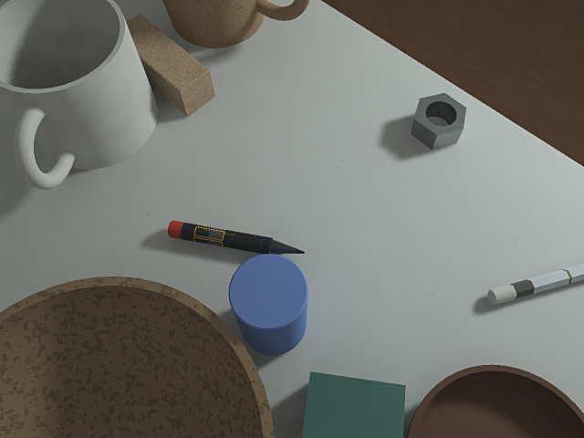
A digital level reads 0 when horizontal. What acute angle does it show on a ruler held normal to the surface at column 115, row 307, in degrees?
36
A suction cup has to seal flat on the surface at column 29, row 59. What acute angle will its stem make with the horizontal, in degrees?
0
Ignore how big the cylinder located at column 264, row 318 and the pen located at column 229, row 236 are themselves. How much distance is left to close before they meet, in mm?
22
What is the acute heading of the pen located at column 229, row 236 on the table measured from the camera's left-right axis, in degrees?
11
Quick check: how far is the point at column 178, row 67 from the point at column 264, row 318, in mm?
198
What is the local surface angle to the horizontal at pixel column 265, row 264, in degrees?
0
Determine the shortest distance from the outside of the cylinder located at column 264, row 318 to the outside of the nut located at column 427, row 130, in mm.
142
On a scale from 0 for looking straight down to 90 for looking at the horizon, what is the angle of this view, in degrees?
26
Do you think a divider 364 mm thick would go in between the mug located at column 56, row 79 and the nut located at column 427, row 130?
no
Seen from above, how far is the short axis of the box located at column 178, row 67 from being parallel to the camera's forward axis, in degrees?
45
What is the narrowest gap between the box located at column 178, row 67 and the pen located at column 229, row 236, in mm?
85
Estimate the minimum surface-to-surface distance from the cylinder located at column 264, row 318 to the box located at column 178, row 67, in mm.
143
